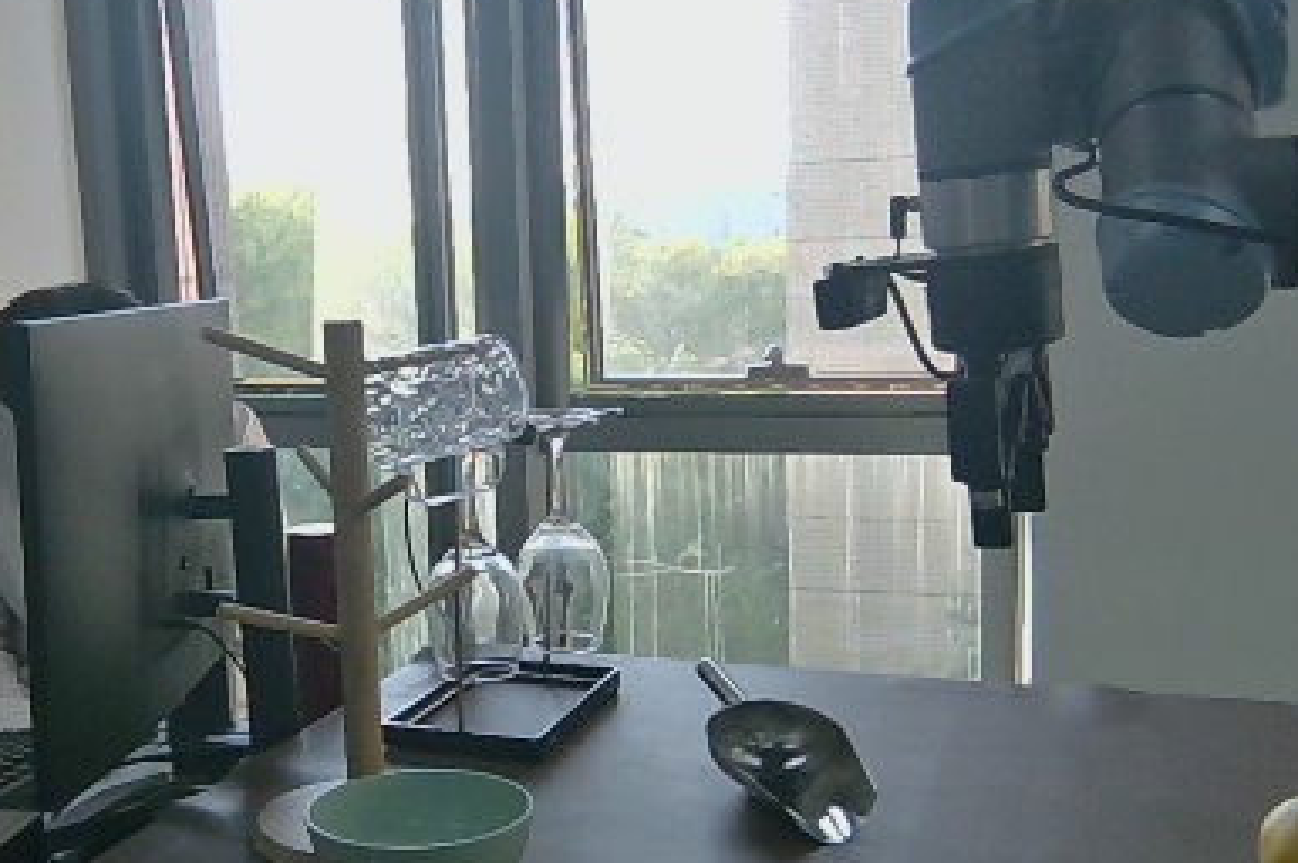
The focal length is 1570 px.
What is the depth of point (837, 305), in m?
0.978
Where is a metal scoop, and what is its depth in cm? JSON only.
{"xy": [800, 766], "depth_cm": 106.2}
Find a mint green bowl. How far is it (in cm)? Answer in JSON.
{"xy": [470, 834], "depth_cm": 94.9}
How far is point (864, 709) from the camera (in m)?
1.267
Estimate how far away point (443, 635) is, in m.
1.340
